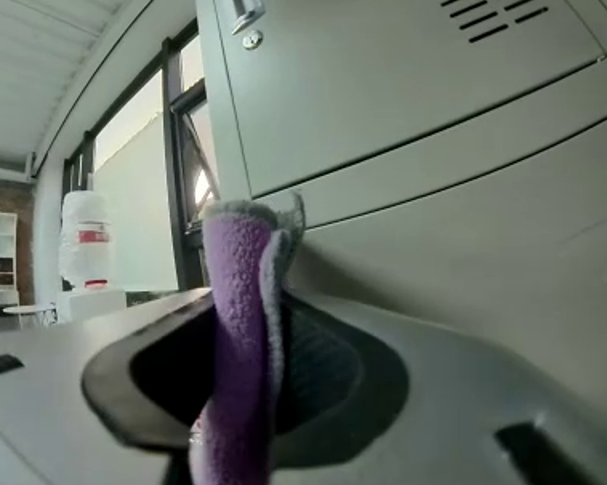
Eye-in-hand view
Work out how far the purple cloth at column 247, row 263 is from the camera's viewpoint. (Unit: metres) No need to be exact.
I'd estimate 0.09 metres.
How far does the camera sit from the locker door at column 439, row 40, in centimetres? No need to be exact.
About 11 centimetres from the camera.
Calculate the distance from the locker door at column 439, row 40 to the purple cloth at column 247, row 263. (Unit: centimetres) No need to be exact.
I get 17 centimetres.
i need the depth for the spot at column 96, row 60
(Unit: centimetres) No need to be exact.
114 centimetres or so.
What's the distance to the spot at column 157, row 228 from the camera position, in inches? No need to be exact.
Close to 56 inches.
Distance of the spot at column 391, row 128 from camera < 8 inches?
yes
